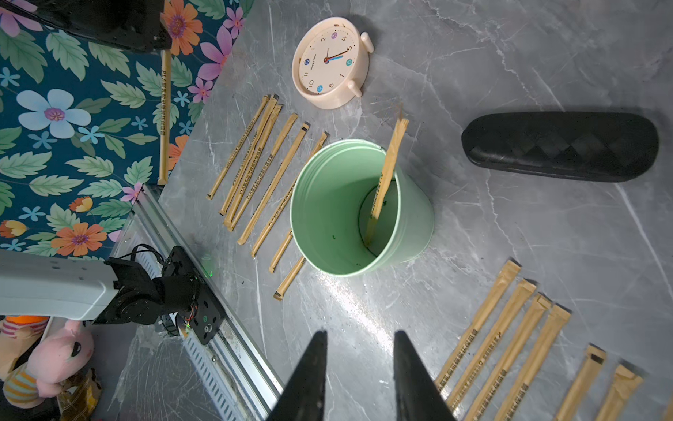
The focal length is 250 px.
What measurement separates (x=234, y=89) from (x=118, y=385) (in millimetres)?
663

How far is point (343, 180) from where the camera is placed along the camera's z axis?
285mm

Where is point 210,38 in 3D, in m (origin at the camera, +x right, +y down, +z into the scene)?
(-0.291, -0.371, 0.580)

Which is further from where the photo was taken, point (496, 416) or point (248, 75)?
point (248, 75)

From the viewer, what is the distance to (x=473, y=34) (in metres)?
0.310

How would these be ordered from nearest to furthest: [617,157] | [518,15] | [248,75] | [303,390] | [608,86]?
1. [303,390]
2. [617,157]
3. [608,86]
4. [518,15]
5. [248,75]

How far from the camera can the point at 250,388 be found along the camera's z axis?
42.1 centimetres

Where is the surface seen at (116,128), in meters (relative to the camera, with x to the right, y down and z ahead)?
(-0.480, -0.168, 0.568)

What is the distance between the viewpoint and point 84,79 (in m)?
0.497

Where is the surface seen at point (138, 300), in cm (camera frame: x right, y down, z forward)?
(-30.7, 12.9, 40.7)

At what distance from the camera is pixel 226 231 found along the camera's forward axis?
496 mm

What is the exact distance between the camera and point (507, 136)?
249mm

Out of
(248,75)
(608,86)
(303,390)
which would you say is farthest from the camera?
(248,75)

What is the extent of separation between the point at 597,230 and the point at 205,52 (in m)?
0.766

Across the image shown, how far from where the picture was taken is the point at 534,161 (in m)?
0.235

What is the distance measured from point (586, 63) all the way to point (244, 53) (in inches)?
22.58

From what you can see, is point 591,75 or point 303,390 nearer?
point 303,390

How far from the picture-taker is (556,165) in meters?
0.226

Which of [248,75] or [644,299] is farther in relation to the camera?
[248,75]

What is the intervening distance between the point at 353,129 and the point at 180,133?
1.672 ft

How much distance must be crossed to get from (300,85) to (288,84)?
0.219 feet

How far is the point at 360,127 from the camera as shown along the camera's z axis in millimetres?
377

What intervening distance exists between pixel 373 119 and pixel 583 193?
26.4 cm
